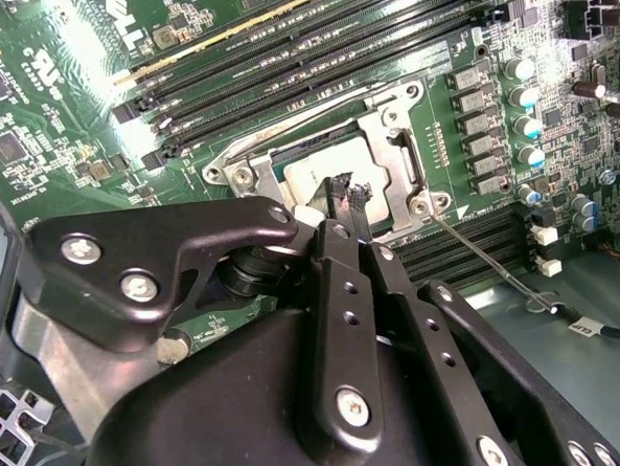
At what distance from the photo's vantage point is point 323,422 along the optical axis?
0.203 feet

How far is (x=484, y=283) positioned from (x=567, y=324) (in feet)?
0.141

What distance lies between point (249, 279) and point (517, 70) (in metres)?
0.140

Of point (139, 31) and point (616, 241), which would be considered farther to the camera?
point (616, 241)

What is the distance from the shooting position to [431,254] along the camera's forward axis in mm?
215

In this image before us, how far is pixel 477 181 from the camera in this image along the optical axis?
0.194 meters

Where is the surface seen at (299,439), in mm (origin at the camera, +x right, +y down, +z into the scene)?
(-2, 32, 65)

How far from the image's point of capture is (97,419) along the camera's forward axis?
0.211 ft

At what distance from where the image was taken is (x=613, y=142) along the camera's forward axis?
0.196 m

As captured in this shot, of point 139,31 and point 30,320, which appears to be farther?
point 139,31

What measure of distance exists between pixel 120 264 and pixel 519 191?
0.189 metres

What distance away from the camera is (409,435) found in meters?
0.074

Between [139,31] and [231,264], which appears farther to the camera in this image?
[139,31]

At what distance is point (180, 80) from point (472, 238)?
15.7 cm

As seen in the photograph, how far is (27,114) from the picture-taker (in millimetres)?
166

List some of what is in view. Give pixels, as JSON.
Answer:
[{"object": "black cable", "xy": [12, 256]}]

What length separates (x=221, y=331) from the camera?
8.93 inches

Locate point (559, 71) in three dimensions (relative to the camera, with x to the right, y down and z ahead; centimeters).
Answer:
(10.9, -7.0, 17.8)
